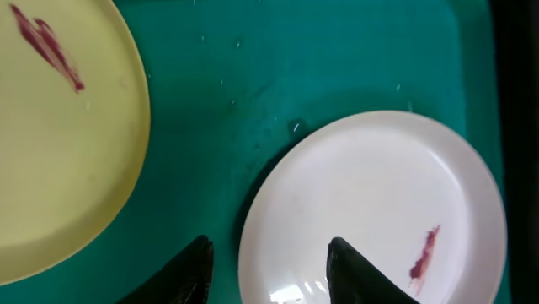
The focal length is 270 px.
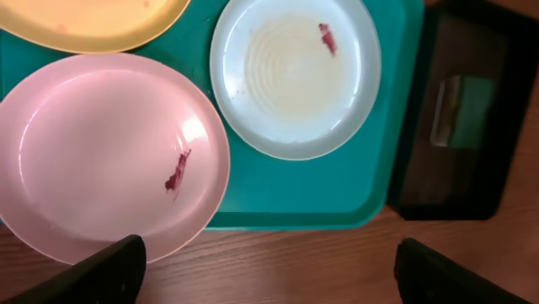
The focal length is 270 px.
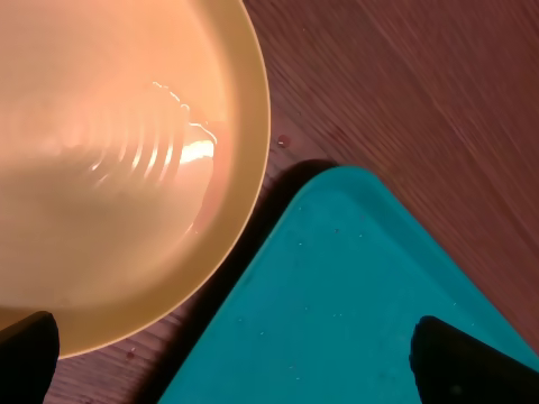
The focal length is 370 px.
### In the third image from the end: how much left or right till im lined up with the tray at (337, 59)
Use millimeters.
46 mm to the right to line up with the tray at (337, 59).

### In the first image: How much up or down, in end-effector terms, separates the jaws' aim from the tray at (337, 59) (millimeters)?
I'd say 47 mm up.

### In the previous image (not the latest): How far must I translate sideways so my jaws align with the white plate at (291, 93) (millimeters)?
22 mm to the right, approximately.

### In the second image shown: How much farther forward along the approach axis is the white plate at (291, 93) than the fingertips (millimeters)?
224 mm or so.

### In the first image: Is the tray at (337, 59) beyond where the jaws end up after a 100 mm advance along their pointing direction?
yes

